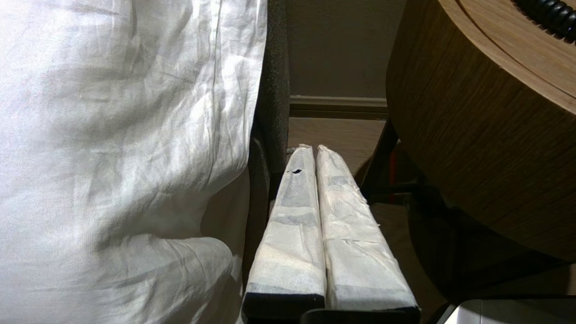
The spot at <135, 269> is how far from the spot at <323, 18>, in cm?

Roughly 61.9 centimeters

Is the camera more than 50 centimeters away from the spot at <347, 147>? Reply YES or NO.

YES

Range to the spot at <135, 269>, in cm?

Roughly 15.8 centimeters

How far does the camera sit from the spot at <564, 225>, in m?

Roughly 0.250 meters

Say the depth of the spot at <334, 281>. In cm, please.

Roughly 7.2 centimeters

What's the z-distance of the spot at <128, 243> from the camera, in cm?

Roughly 16.2 centimeters

